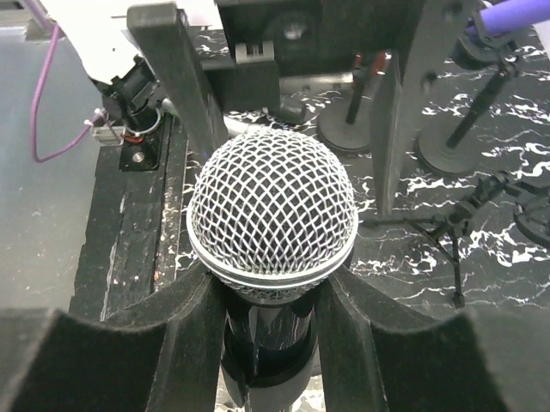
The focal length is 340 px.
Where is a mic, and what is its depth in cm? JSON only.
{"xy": [273, 218], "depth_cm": 8.3}
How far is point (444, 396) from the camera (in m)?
0.039
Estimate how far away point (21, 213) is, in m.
0.564
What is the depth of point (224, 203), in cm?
8.7
